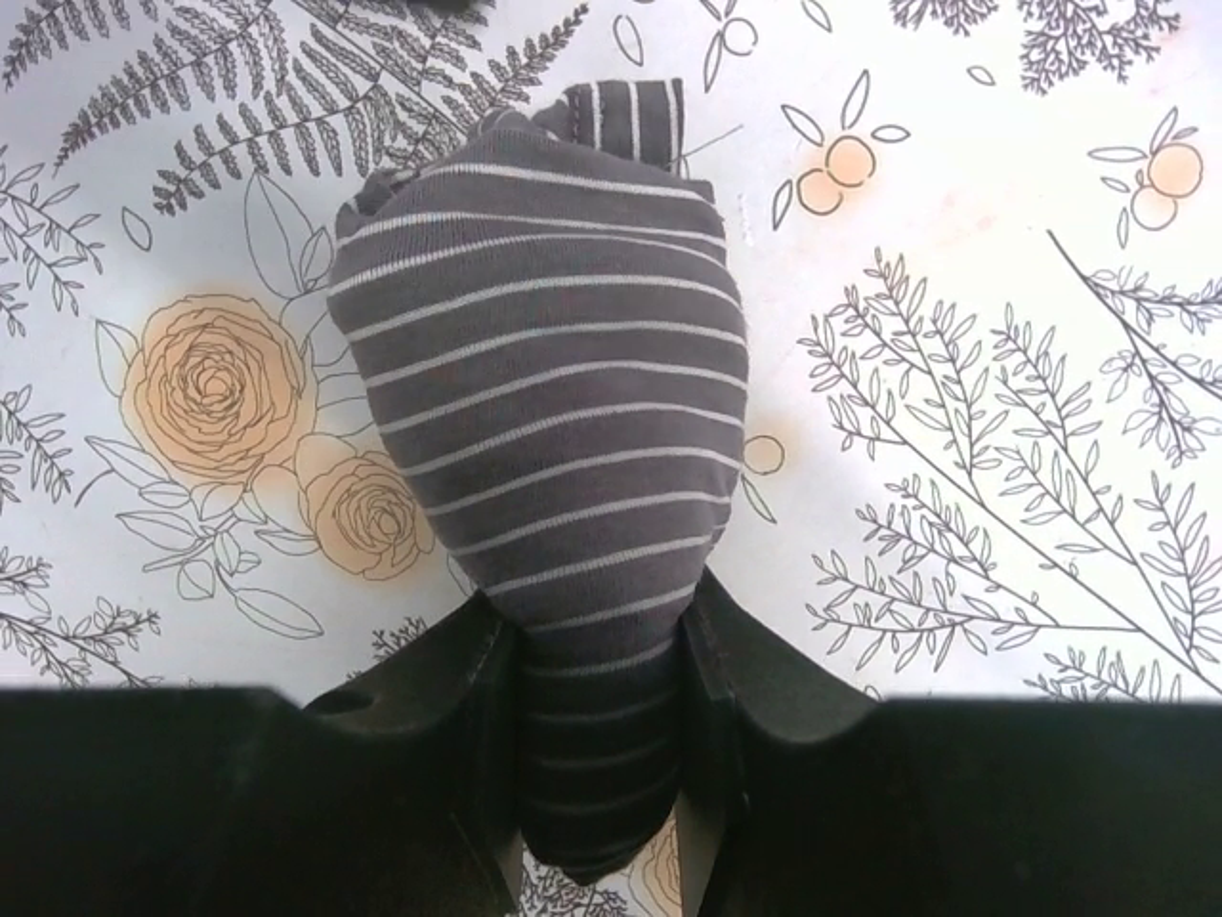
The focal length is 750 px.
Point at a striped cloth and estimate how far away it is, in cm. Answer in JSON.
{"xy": [537, 306], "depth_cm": 9.7}
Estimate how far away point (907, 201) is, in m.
0.143
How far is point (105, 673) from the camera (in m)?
0.164
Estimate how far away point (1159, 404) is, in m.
0.146
